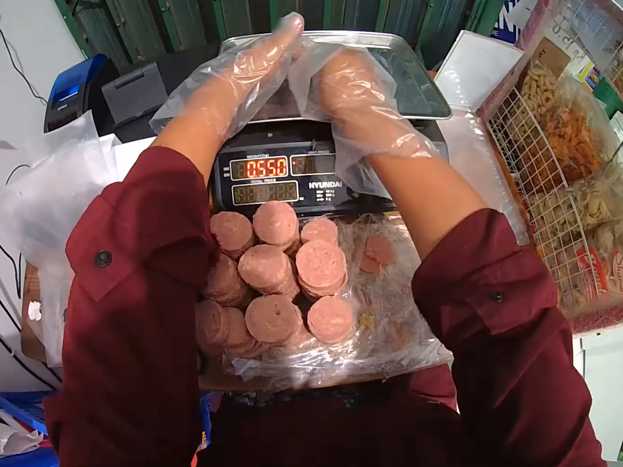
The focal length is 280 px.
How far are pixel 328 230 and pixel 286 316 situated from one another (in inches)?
4.77

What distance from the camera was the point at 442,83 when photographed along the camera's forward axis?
502 mm

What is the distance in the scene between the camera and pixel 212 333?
0.227m

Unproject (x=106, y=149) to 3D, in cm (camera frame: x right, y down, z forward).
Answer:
(-23.7, -9.9, 24.9)

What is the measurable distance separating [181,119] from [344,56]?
0.171 metres

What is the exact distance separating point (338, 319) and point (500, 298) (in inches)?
6.08

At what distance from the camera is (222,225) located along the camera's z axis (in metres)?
0.261

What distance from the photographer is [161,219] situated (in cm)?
16.0

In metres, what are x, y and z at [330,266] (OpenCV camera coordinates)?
(0.017, 0.030, 0.249)

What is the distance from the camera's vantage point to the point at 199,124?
20.6 centimetres

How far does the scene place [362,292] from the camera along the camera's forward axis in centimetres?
35.1

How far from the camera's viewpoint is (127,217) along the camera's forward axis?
14.9 centimetres

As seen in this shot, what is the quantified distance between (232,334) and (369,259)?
0.664 ft

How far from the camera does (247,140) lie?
1.092ft

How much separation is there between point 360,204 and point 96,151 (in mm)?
324

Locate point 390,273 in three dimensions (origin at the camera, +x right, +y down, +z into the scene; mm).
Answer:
(105, 54, 359)

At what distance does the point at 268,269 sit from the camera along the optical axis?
24.6 cm

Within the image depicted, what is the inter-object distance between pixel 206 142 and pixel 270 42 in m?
0.130
